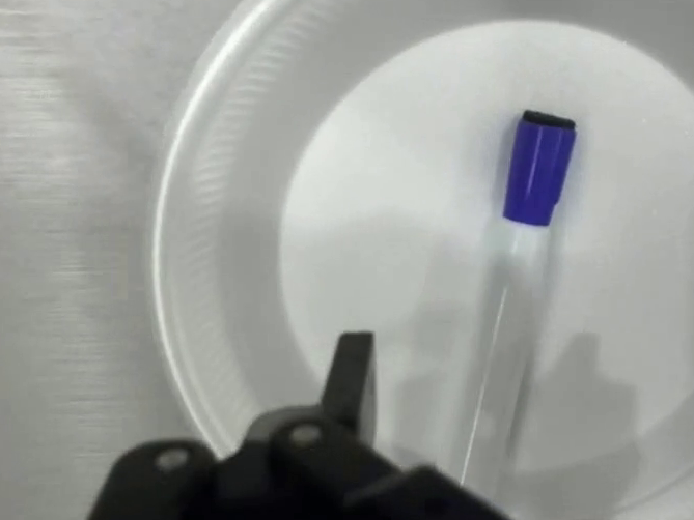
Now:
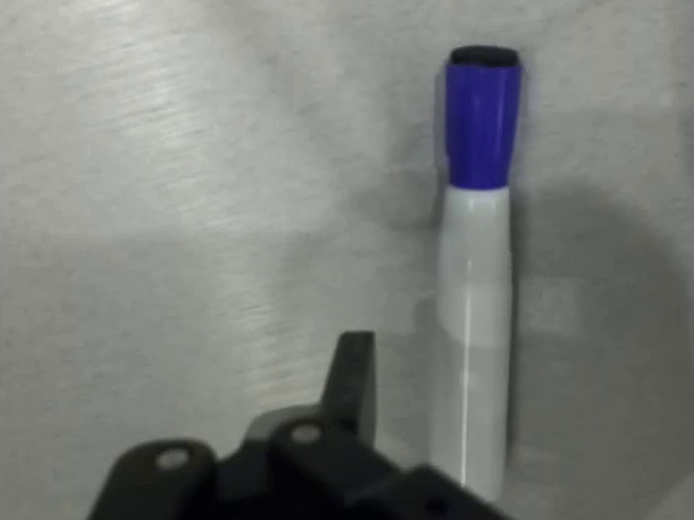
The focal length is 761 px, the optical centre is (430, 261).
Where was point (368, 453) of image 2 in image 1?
on the gripper
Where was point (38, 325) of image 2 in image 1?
out of view
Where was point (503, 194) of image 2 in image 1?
moved
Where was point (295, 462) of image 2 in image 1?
on the gripper
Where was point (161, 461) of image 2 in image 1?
on the gripper
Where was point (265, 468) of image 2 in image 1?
on the gripper
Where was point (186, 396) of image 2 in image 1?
out of view
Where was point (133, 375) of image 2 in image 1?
out of view
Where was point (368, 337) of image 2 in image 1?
on the gripper
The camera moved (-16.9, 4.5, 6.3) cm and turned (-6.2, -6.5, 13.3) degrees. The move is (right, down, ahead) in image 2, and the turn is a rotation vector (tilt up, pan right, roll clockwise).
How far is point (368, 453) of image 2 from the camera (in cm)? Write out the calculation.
Same point in image 1: it moves with the camera, so can't triangulate
Depth ≈ 11.2 cm
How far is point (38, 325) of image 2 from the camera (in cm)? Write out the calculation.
Same point in image 1: out of view, so can't triangulate
Depth ≈ 21.3 cm
